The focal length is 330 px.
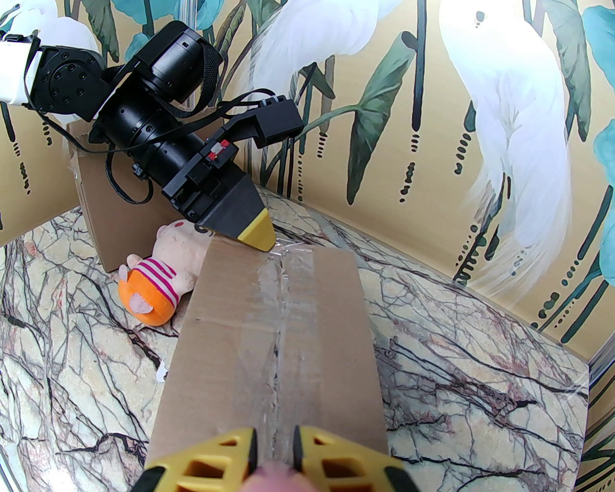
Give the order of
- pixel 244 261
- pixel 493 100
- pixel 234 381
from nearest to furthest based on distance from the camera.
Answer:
1. pixel 234 381
2. pixel 244 261
3. pixel 493 100

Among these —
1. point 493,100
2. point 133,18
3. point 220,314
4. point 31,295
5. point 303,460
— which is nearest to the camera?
point 303,460

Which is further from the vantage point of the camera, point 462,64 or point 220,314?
point 462,64

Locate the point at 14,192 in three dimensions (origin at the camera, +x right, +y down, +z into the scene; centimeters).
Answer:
(-60.9, -13.2, 53.9)

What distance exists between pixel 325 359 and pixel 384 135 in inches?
18.03

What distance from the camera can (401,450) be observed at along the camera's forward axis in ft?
0.932

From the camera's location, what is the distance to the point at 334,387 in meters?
0.179

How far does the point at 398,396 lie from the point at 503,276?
0.320 m

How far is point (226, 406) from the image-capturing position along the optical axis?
0.161m

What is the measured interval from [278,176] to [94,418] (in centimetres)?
61.5

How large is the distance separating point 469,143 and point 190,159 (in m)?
0.436

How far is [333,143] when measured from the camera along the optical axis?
602 mm

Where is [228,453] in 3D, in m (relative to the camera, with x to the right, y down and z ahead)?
(-0.013, 0.054, 0.071)

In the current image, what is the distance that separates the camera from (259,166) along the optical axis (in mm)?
757

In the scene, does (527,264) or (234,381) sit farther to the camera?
(527,264)

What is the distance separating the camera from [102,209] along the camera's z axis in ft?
1.355

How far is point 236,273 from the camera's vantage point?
0.255m

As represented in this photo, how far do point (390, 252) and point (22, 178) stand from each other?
0.816 meters

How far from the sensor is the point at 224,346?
0.196m

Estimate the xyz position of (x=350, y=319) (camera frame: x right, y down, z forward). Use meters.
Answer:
(0.053, 0.051, 0.227)

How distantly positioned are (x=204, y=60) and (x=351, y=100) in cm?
37.3

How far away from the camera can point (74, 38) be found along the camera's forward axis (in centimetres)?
48.0
